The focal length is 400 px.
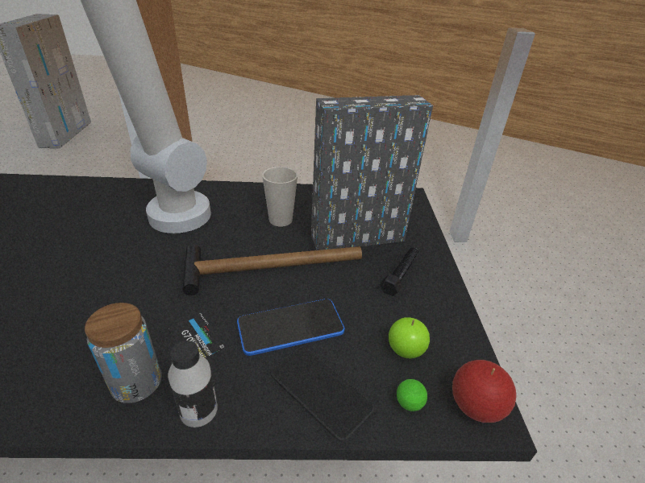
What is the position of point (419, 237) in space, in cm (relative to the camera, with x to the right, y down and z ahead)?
(20.6, -0.9, 86.0)

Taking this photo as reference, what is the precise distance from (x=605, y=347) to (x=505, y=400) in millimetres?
1323

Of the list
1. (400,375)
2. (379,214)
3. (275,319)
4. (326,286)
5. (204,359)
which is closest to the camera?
(204,359)

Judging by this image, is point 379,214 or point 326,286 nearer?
point 326,286

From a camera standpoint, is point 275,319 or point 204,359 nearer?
point 204,359

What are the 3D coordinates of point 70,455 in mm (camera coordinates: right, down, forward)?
(-307, 261, 493)

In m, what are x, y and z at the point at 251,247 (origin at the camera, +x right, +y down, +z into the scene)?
(-0.142, 0.012, 0.804)

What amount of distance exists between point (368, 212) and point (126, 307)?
0.45 m

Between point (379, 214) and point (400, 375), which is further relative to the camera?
point (379, 214)

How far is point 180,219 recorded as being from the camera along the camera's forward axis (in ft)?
2.66

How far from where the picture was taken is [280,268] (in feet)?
2.49

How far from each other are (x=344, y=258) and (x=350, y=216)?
79mm

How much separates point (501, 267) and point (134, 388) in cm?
170.8

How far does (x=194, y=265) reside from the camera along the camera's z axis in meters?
0.72

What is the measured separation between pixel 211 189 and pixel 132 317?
54.3cm

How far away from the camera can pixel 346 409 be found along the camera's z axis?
528 millimetres

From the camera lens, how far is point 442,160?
2.74 metres

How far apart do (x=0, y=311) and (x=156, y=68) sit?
463mm

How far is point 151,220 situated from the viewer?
2.700 ft

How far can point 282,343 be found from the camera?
608 millimetres

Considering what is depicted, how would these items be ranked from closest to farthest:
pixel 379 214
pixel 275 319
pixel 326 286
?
1. pixel 275 319
2. pixel 326 286
3. pixel 379 214

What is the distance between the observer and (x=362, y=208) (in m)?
0.77

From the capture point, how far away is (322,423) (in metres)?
0.51
